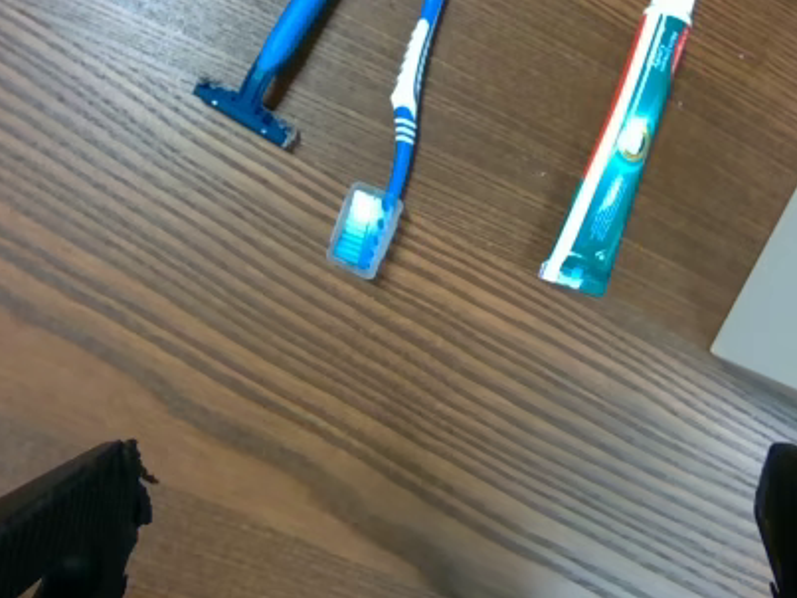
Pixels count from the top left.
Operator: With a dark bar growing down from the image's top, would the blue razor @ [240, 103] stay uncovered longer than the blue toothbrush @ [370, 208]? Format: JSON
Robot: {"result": "no"}
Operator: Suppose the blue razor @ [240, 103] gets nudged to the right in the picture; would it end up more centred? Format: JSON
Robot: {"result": "yes"}
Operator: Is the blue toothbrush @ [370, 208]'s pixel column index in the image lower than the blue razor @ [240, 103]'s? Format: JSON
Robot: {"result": "no"}
